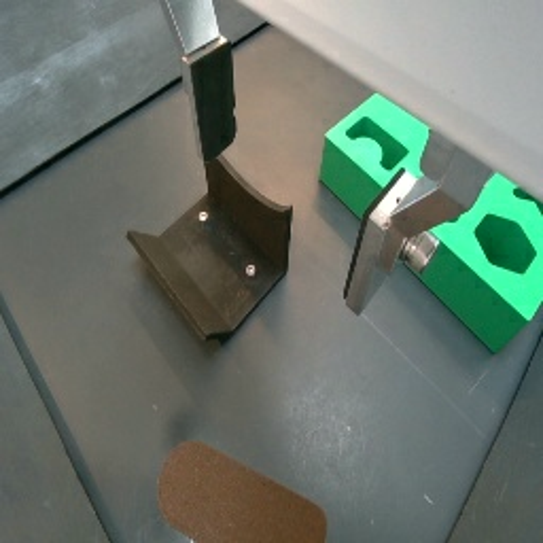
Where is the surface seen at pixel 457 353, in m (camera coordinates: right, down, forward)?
(0.179, 0.057, 0.307)

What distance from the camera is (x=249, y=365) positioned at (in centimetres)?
30.1

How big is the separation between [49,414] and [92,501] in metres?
0.07

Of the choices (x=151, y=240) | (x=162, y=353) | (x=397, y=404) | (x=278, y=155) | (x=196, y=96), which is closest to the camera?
(x=196, y=96)

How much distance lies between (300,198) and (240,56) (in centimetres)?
24.3

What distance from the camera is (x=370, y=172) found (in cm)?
33.8

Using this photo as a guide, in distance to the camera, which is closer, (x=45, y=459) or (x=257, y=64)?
(x=45, y=459)

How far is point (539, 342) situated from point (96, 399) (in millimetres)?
408

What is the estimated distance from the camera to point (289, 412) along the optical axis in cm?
28.4

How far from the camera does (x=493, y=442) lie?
27.3cm

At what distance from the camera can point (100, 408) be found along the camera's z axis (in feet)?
0.93

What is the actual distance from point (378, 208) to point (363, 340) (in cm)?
22.3

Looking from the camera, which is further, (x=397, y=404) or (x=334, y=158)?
(x=334, y=158)

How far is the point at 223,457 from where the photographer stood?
0.415 feet

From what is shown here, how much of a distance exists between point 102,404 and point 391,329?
26.8 centimetres

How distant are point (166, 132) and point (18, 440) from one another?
1.014 ft

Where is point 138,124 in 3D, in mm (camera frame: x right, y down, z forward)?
(-172, -150, 448)

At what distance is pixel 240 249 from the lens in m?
0.35

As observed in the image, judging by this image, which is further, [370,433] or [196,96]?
[370,433]

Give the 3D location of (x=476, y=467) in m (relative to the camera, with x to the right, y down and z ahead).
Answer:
(0.170, 0.119, 0.264)

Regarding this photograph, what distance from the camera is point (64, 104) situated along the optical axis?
416 mm

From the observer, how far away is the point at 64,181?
15.80 inches

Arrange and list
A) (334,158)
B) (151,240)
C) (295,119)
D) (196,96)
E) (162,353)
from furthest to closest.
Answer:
(295,119)
(334,158)
(151,240)
(162,353)
(196,96)
